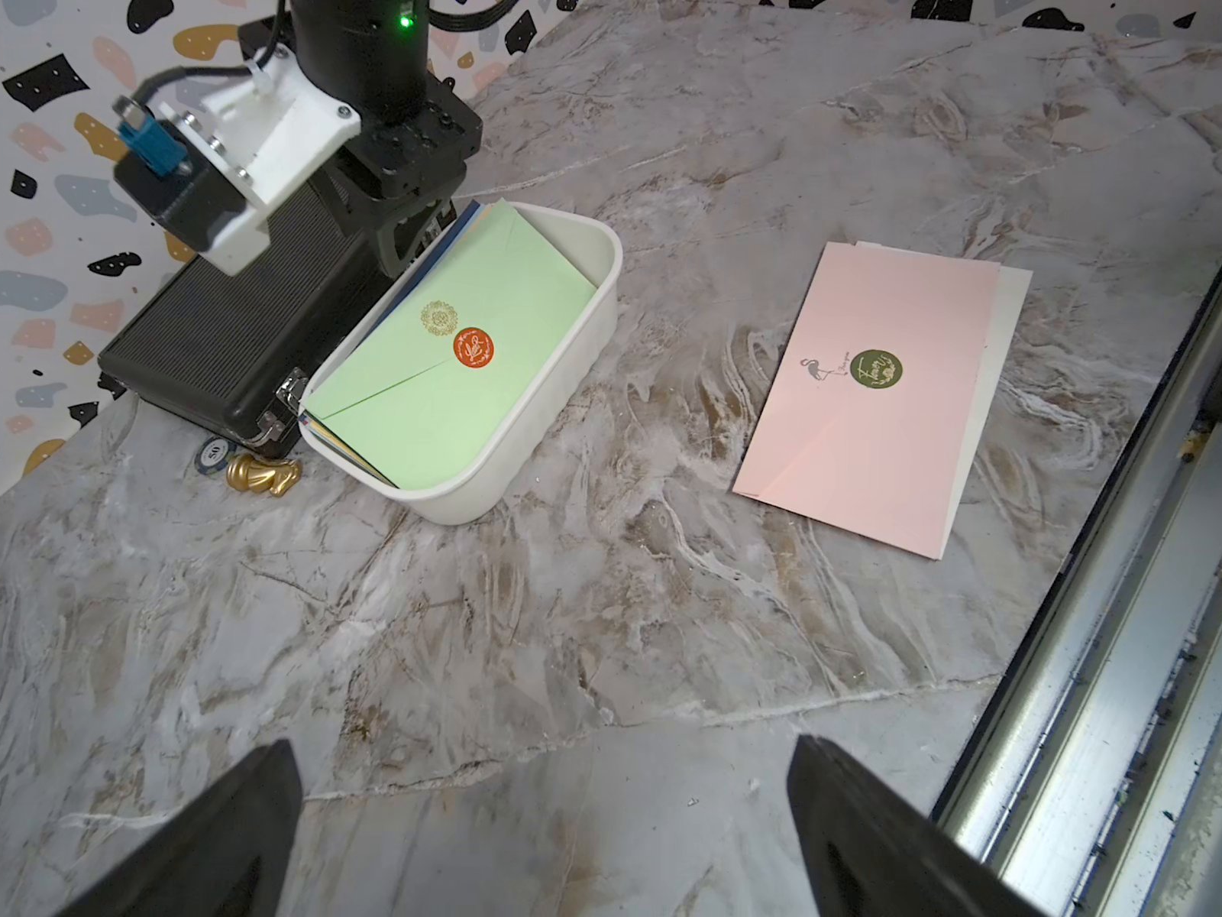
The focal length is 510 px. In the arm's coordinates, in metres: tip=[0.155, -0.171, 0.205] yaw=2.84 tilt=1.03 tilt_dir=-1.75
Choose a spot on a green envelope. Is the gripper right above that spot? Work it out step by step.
Green envelope: pixel (412, 403)
Where the gripper would land: (623, 799)
Offset right in the picture ≈ -0.122 m
Offset up in the picture ≈ 0.218 m
Picture right, in the arm's axes = (cos(yaw), sin(yaw)) = (cos(2.84), sin(2.84)) = (-0.955, 0.297)
Picture up, in the arm's axes = (-sin(yaw), cos(yaw)) = (-0.297, -0.955)
Move = offset right * picture right + offset up * picture up = -0.122 * (-0.955, 0.297) + 0.218 * (-0.297, -0.955) = (0.052, -0.244) m
Goal = tip + move = (0.155, -0.171) + (0.052, -0.244) = (0.207, -0.415) m
Length of the move = sqrt(0.052^2 + (-0.244)^2) = 0.249 m
Lined up (within 0.02 m)? 0.249 >= 0.02, so no
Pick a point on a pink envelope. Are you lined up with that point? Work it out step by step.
Pink envelope: pixel (851, 460)
Where the gripper would land: (623, 799)
Offset right in the picture ≈ 0.153 m
Offset up in the picture ≈ 0.166 m
Picture right, in the arm's axes = (cos(yaw), sin(yaw)) = (cos(2.84), sin(2.84)) = (-0.955, 0.297)
Picture up, in the arm's axes = (-sin(yaw), cos(yaw)) = (-0.297, -0.955)
Move = offset right * picture right + offset up * picture up = 0.153 * (-0.955, 0.297) + 0.166 * (-0.297, -0.955) = (-0.195, -0.113) m
Goal = tip + move = (0.155, -0.171) + (-0.195, -0.113) = (-0.040, -0.284) m
Length of the move = sqrt((-0.195)^2 + (-0.113)^2) = 0.225 m
Lined up (within 0.02 m)? 0.225 >= 0.02, so no
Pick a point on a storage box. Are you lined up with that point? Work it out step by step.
Storage box: pixel (580, 237)
Where the gripper would land: (623, 799)
Offset right in the picture ≈ 0.000 m
Offset up in the picture ≈ 0.344 m
Picture right, in the arm's axes = (cos(yaw), sin(yaw)) = (cos(2.84), sin(2.84)) = (-0.955, 0.297)
Picture up, in the arm's axes = (-sin(yaw), cos(yaw)) = (-0.297, -0.955)
Move = offset right * picture right + offset up * picture up = 0.000 * (-0.955, 0.297) + 0.344 * (-0.297, -0.955) = (-0.102, -0.329) m
Goal = tip + move = (0.155, -0.171) + (-0.102, -0.329) = (0.053, -0.500) m
Length of the move = sqrt((-0.102)^2 + (-0.329)^2) = 0.344 m
Lined up (within 0.02 m)? 0.344 >= 0.02, so no
